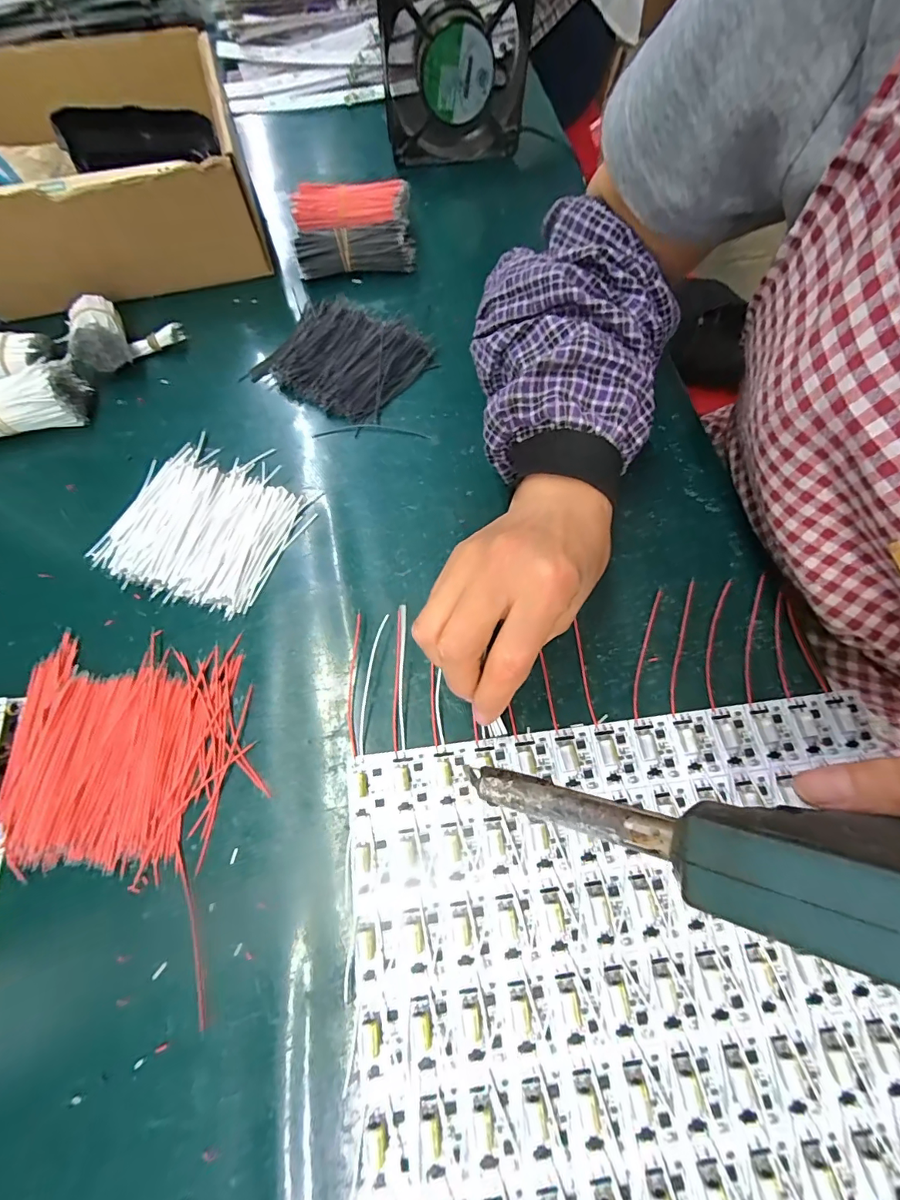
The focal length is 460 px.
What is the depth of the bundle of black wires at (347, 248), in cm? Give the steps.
Edges: (296, 256), (415, 246)
Actual size ≈ 9.8 cm
Apparent size = sqrt((415 - 296)^2 + (256 - 246)^2) = 119 px
Depth = focal length * actual size / apparent size = 460 * 9.8 / 119 = 37.9 cm
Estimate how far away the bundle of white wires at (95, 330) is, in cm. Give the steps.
Edges: (99, 295), (99, 375)
Actual size ≈ 5.8 cm
Apparent size = 375 - 295 = 80 px
Depth = focal length * actual size / apparent size = 460 * 5.8 / 80 = 33.4 cm
